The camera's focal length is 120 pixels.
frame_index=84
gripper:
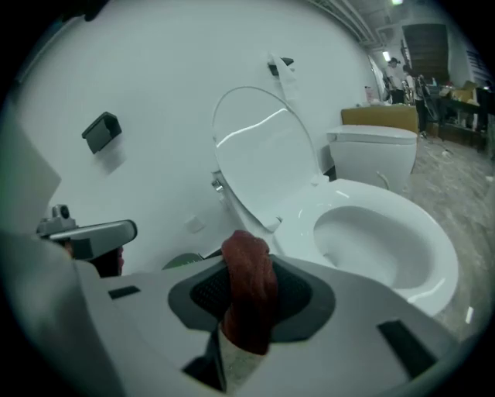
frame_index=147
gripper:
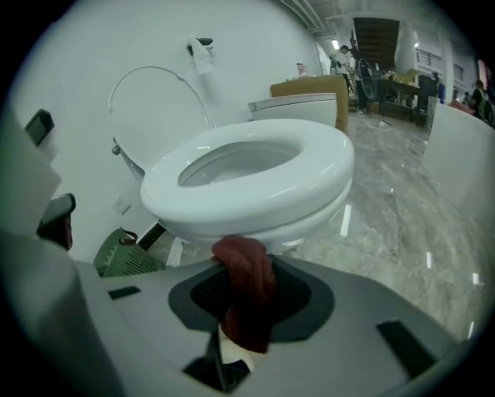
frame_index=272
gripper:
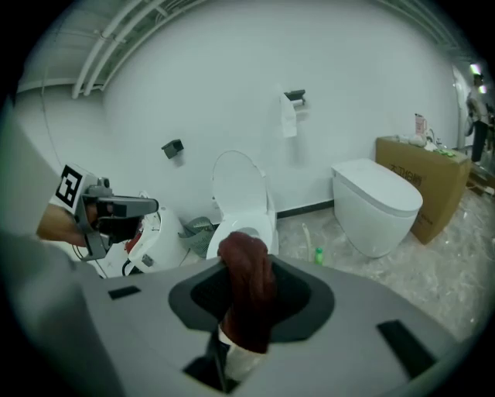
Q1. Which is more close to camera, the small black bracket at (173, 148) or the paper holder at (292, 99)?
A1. The paper holder.

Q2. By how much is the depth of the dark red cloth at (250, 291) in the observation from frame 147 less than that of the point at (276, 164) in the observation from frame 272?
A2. 0.930 m.

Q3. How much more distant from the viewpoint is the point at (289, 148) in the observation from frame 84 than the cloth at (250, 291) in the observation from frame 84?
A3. 0.303 m.

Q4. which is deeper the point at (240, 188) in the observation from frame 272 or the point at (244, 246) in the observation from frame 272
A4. The point at (240, 188) in the observation from frame 272.

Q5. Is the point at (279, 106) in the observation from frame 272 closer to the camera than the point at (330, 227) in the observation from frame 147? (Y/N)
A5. N.

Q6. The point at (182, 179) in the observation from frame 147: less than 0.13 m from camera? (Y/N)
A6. N.

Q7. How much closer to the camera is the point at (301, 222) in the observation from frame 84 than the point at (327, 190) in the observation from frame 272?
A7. 0.766 m.

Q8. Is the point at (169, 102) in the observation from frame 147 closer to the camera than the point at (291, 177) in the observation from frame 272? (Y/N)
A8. Y.

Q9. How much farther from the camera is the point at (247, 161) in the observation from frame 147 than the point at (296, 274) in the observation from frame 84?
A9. 0.302 m.

